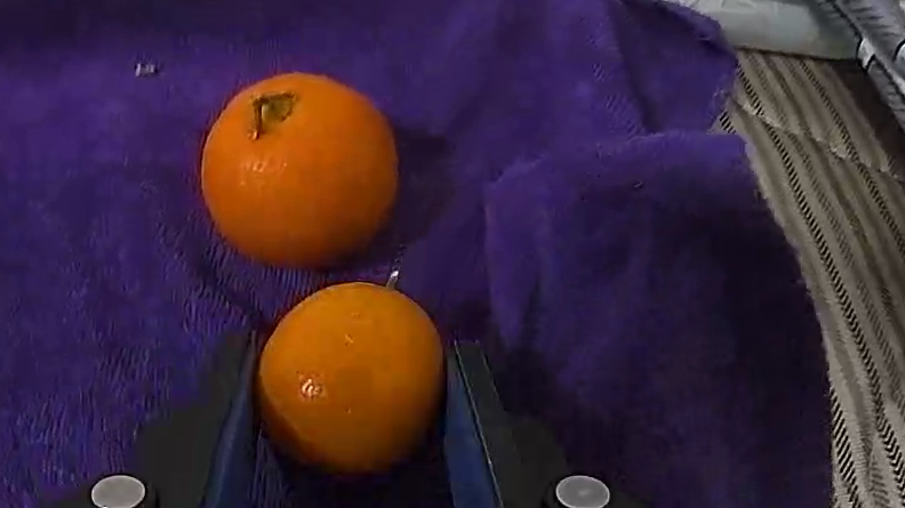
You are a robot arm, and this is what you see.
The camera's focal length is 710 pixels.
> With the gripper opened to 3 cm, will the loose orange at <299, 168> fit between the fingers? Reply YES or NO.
NO
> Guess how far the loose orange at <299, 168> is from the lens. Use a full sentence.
In camera coordinates, the loose orange at <299, 168> has a depth of 13.4 cm.
